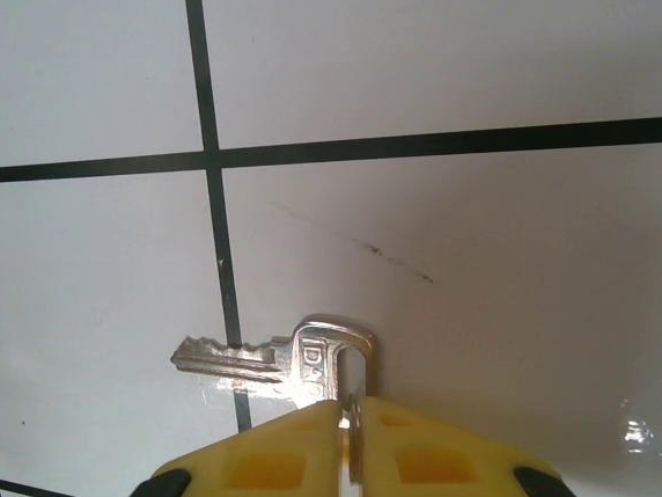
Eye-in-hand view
[request] depth from camera for pixel (626, 489)
[reply] Maybe 8.6 cm.
[request] How far does the camera sit from the silver key at (259, 358)?
[reply] I'd say 10.7 cm.
[request] So how far away from us is pixel (417, 115) in this picture?
[reply] Somewhere near 8.4 cm.
